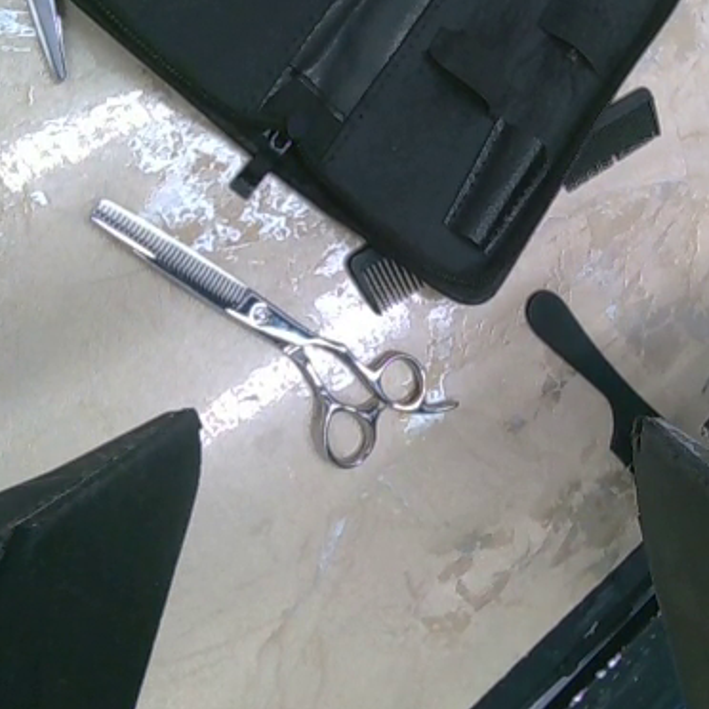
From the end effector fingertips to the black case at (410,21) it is 20.6 centimeters.
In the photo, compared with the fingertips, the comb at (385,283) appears higher.
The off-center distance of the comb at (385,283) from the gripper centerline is 2.0 centimeters left.
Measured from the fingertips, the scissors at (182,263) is 15.9 centimeters away.
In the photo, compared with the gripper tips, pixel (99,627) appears lower.
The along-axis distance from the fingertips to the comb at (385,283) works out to 13.6 centimeters.
